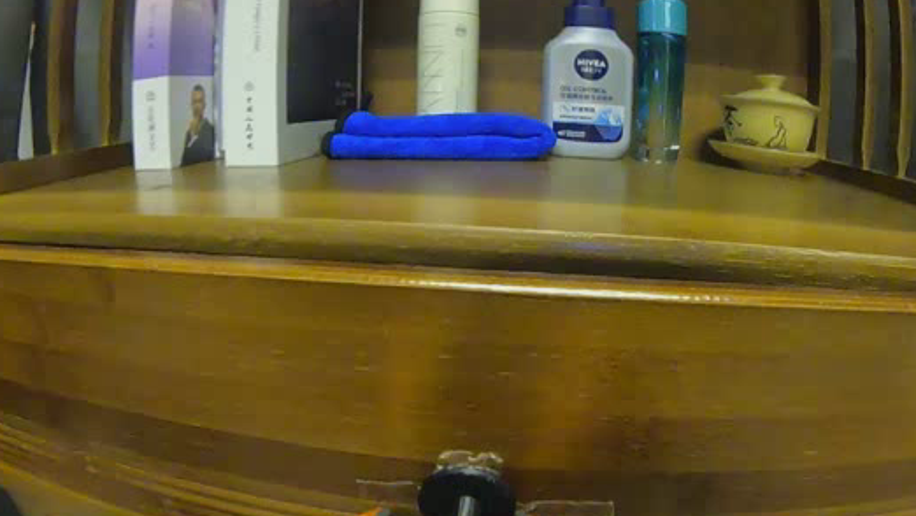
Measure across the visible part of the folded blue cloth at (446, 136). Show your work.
Actual size ≈ 13.5 cm
Edges: (327, 136), (555, 136)
Size in the image = 555 − 327 = 228 px
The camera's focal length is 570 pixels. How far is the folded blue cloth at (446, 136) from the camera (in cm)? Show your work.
Depth = focal length × actual size ÷ size in the image = 570 × 13.5 ÷ 228 = 33.8 cm
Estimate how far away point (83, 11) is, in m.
0.26
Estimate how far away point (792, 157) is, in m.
0.35
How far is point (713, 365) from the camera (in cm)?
14.2
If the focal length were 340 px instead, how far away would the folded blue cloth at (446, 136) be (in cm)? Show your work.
Depth = focal length × actual size ÷ size in the image = 340 × 13.5 ÷ 228 = 20.1 cm
